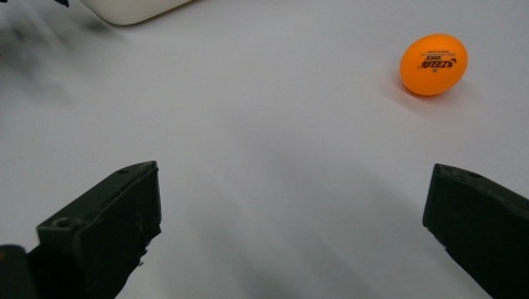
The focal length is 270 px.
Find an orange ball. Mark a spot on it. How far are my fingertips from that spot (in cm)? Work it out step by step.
Where the fingertips would meet: pixel (285, 165), depth ≈ 11.2 cm
Orange ball: pixel (434, 61), depth ≈ 16.9 cm
Ahead = object depth − fingertip depth = 16.9 − 11.2 = 5.7 cm
Right of the fingertips ≈ 9.9 cm
Down from the fingertips ≈ -6.2 cm
Straight-line distance = √(ahead² + right² + down²) = √(5.7² + 9.9² + (-6.2)²) = 13.0 cm
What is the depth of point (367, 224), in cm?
13.9
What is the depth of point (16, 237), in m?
0.148
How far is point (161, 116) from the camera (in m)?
0.200
